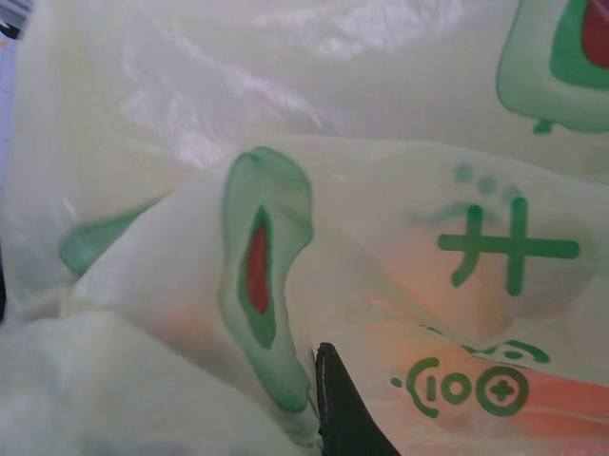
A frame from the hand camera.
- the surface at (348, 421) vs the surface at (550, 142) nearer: The surface at (348, 421)
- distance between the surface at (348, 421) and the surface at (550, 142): 19.3 cm
